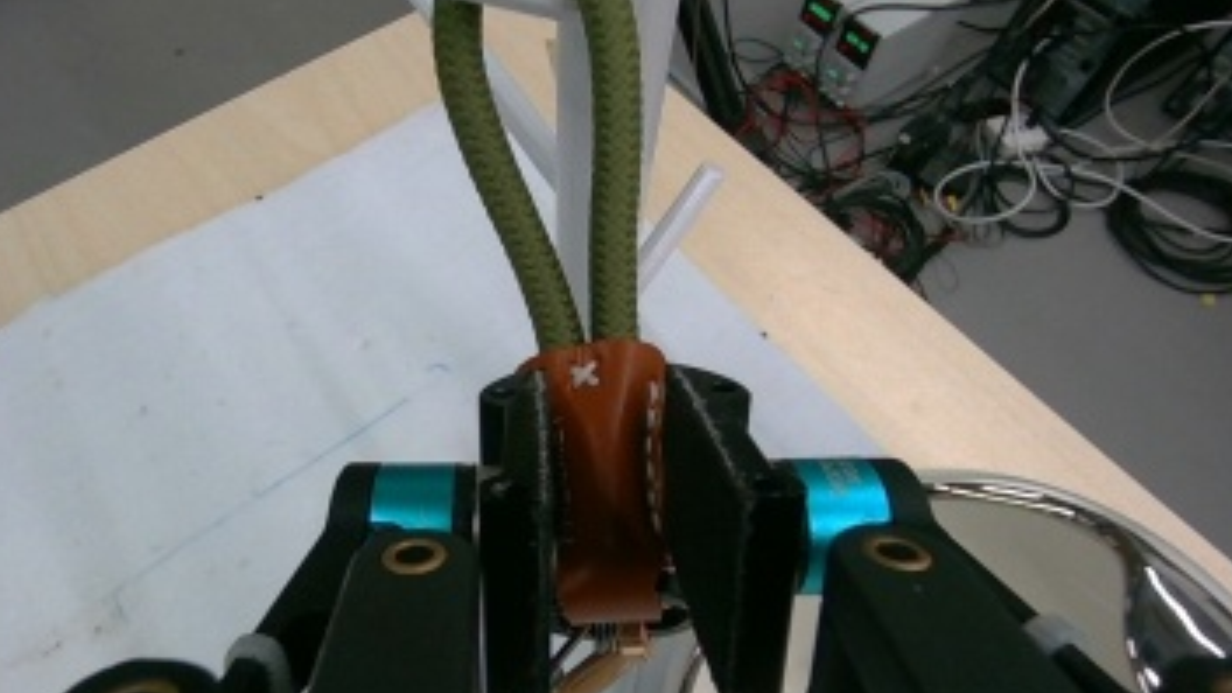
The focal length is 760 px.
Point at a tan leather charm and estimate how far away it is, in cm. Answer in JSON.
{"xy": [603, 376], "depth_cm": 9.7}
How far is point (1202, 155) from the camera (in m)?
1.161
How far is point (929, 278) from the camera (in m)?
1.102
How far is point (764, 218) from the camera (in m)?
0.362
